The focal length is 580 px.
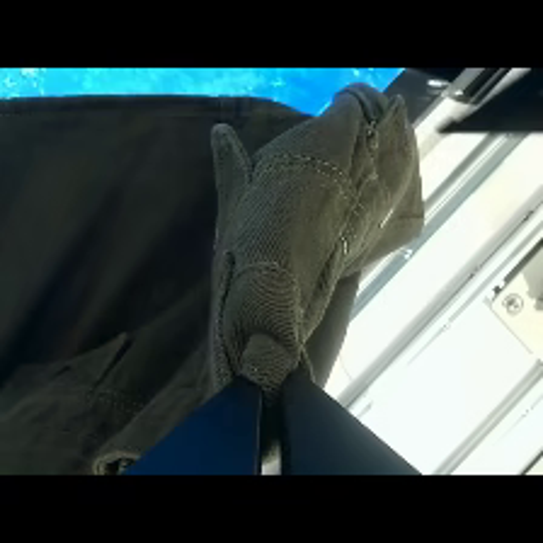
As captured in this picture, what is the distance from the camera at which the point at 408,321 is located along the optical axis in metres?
0.507

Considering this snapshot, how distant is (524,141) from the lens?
484mm

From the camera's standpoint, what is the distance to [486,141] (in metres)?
0.477

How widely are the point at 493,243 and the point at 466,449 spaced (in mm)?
198

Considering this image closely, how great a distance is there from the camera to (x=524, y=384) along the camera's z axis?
545 mm

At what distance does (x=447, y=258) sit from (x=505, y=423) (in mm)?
178

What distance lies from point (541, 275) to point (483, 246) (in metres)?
0.066

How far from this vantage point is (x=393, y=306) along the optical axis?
1.643ft

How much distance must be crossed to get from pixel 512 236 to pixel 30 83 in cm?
40.4

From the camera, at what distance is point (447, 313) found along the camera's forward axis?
512mm

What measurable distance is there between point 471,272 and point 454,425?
5.76 inches

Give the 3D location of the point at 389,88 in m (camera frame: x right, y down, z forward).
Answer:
(0.106, -0.150, 0.453)

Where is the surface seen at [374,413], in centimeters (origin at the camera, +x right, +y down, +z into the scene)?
(10.9, 11.9, 52.1)

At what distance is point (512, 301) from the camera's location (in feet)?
1.707

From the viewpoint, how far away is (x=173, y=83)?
427 mm

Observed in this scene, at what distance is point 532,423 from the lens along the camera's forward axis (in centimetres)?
55.5

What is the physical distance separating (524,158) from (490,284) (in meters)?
0.110

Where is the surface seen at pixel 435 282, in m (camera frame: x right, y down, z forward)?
(0.157, 0.001, 0.502)
